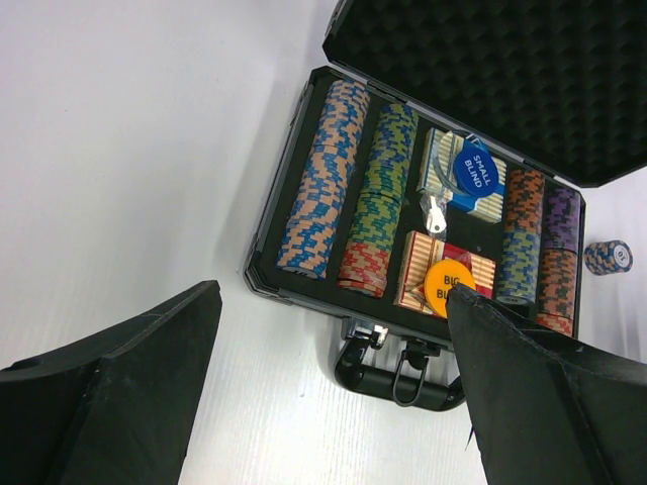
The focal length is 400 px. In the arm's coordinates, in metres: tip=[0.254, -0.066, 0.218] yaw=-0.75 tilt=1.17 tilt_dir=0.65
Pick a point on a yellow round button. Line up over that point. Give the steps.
Yellow round button: pixel (446, 273)
Where the gripper would land: (244, 324)
Offset right in the image ≈ 0.150 m
Offset up in the image ≈ 0.041 m
Image right, in the arm's axes = (cos(yaw), sin(yaw)) = (cos(-0.75), sin(-0.75)) = (0.732, -0.682)
Image up, in the arm's axes = (-sin(yaw), cos(yaw)) = (0.682, 0.732)
Move = offset right * image right + offset up * image up = 0.150 * (0.732, -0.682) + 0.041 * (0.682, 0.732) = (0.138, -0.072) m
Goal = tip + move = (0.254, -0.066) + (0.138, -0.072) = (0.392, -0.138) m
Distance to move = sqrt(0.138^2 + (-0.072)^2) = 0.156 m
Lined up before moving (within 0.02 m)? 0.156 >= 0.02, so no
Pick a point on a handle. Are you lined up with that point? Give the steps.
Handle: pixel (358, 378)
Where the gripper would land: (244, 324)
Offset right in the image ≈ 0.096 m
Offset up in the image ≈ -0.043 m
Image right, in the arm's axes = (cos(yaw), sin(yaw)) = (cos(-0.75), sin(-0.75)) = (0.732, -0.682)
Image up, in the arm's axes = (-sin(yaw), cos(yaw)) = (0.682, 0.732)
Move = offset right * image right + offset up * image up = 0.096 * (0.732, -0.682) + (-0.043) * (0.682, 0.732) = (0.041, -0.097) m
Goal = tip + move = (0.254, -0.066) + (0.041, -0.097) = (0.295, -0.163) m
Distance to move = sqrt(0.041^2 + (-0.097)^2) = 0.105 m
Lined up (within 0.02 m)? 0.105 >= 0.02, so no
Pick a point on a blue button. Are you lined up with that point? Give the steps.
Blue button: pixel (475, 169)
Where the gripper would land: (244, 324)
Offset right in the image ≈ 0.189 m
Offset up in the image ≈ 0.139 m
Image right, in the arm's axes = (cos(yaw), sin(yaw)) = (cos(-0.75), sin(-0.75)) = (0.732, -0.682)
Image up, in the arm's axes = (-sin(yaw), cos(yaw)) = (0.682, 0.732)
Move = offset right * image right + offset up * image up = 0.189 * (0.732, -0.682) + 0.139 * (0.682, 0.732) = (0.233, -0.027) m
Goal = tip + move = (0.254, -0.066) + (0.233, -0.027) = (0.487, -0.093) m
Distance to move = sqrt(0.233^2 + (-0.027)^2) = 0.235 m
Lined up (within 0.02 m)? 0.235 >= 0.02, so no
